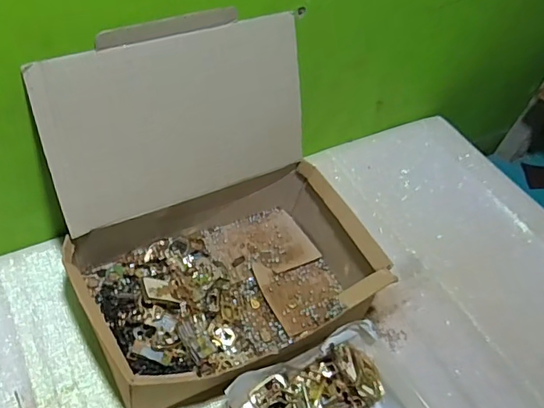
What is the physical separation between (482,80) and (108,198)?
0.702 meters

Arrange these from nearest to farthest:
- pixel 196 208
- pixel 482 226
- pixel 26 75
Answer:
pixel 26 75 < pixel 196 208 < pixel 482 226

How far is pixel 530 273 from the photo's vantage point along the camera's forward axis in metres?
0.746

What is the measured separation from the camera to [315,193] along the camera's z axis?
663mm

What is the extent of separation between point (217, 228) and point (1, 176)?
293 millimetres

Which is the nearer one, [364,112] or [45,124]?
[45,124]

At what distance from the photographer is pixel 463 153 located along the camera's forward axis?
883 millimetres

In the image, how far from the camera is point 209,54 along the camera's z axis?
0.547 m

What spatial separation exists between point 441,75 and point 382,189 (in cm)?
22.1

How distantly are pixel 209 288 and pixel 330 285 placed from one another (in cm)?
16.7

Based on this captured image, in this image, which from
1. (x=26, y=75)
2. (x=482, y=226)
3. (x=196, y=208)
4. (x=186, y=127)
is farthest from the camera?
(x=482, y=226)

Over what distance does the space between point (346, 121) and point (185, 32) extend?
1.241 ft

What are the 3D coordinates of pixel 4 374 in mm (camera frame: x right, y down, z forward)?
(-302, 193, 526)

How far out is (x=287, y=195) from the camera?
739mm

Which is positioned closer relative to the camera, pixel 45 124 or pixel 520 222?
pixel 45 124

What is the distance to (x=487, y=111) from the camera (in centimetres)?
101.0

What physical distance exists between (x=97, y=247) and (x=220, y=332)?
19.3 centimetres

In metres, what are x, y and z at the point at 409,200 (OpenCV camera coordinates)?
(0.208, -0.006, 0.809)

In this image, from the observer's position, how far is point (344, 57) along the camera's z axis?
726 millimetres

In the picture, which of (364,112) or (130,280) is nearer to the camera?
(130,280)

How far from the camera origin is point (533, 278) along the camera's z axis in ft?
2.432

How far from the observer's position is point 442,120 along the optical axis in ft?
3.002

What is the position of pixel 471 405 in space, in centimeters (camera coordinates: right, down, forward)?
(22.7, 23.3, 61.8)
